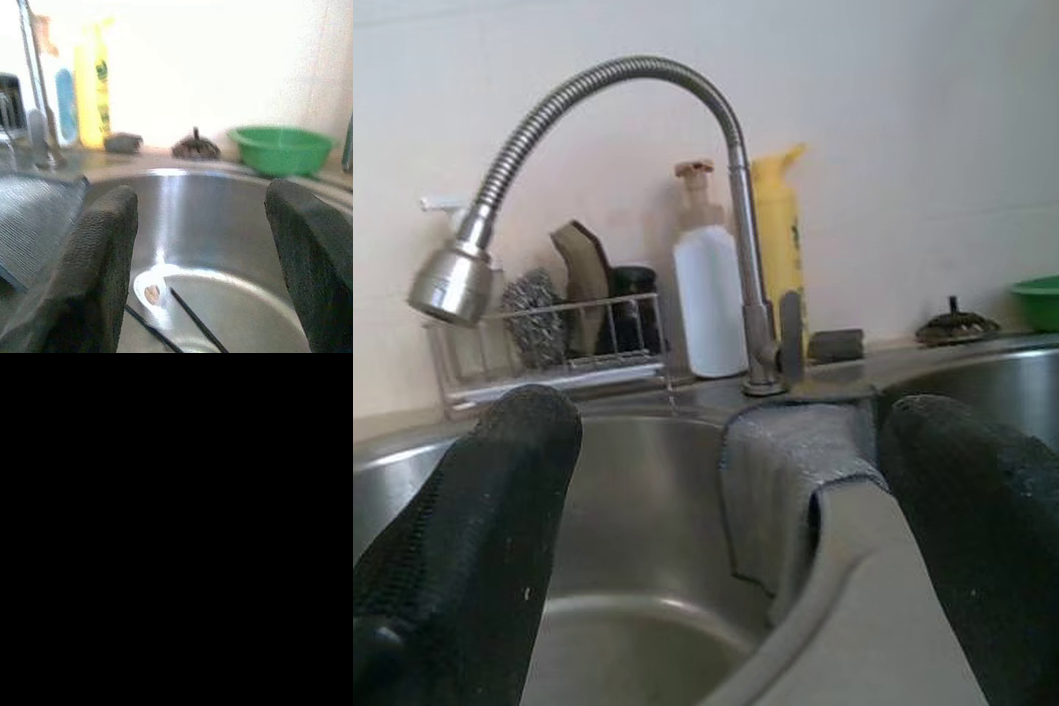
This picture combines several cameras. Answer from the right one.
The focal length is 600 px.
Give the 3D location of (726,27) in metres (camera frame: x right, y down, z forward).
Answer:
(0.018, -0.301, 0.551)

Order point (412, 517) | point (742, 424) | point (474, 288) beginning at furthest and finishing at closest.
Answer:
1. point (742, 424)
2. point (474, 288)
3. point (412, 517)

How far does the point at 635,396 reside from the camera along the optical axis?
526mm

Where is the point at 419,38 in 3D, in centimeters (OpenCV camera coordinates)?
(-25.9, -28.4, 53.5)

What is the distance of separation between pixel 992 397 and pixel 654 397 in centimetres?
29.3

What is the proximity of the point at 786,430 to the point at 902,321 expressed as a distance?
0.285m

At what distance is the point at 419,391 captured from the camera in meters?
0.586

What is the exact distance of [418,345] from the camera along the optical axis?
576 millimetres

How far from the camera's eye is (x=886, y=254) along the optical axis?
0.604 meters

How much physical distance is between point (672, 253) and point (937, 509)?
1.682 ft

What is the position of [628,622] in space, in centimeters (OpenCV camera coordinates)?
(-6.2, 21.7, 48.0)

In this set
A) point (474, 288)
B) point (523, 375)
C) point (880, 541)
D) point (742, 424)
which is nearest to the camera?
point (880, 541)

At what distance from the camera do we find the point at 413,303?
318 millimetres

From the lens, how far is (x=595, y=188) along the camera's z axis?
1.866 ft

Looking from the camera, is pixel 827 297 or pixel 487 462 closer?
pixel 487 462

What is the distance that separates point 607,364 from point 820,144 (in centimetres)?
29.0

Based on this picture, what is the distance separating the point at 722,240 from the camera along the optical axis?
524 mm

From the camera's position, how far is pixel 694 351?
543mm

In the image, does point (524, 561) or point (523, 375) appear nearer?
point (524, 561)

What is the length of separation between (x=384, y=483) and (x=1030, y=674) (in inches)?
19.12

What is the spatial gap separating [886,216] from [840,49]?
0.163 metres

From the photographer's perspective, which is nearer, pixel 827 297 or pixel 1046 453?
pixel 1046 453

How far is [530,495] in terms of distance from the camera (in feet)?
0.250
